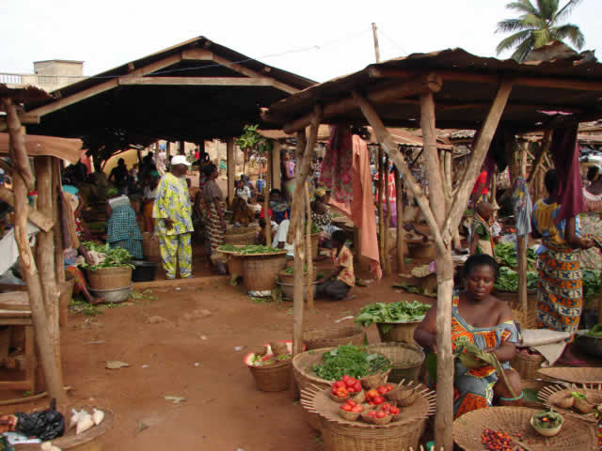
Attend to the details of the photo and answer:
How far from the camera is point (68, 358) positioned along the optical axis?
5605 mm

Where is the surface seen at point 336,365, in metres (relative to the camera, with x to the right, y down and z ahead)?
(0.27, 1.08, 3.82)

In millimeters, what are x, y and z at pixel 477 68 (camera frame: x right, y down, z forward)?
(1087, -971, 3078)

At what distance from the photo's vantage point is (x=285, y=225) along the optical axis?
9.38 meters

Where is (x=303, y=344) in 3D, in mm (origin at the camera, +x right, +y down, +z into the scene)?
(22, 1113, 4672)

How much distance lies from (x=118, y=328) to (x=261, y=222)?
204 inches

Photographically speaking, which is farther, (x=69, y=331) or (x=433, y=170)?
(x=69, y=331)

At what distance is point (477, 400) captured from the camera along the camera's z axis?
3449 mm

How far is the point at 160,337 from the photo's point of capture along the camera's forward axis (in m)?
6.44

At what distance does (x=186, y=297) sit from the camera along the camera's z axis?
823cm

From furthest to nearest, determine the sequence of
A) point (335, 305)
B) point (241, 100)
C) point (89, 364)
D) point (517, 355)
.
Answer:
point (241, 100)
point (335, 305)
point (89, 364)
point (517, 355)

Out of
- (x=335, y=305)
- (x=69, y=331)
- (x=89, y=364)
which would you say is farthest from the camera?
(x=335, y=305)

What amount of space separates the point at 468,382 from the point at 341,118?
260 cm

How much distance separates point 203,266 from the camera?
10.3 m

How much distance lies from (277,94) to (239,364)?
585 cm

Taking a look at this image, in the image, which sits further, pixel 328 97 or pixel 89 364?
pixel 89 364

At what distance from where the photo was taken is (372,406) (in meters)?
3.20

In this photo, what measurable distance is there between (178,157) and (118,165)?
688 cm

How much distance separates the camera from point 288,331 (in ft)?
21.8

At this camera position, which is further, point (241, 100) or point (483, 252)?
point (241, 100)

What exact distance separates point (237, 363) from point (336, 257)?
2.81 m

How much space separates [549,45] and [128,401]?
180 inches

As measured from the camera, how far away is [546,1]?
30.1m
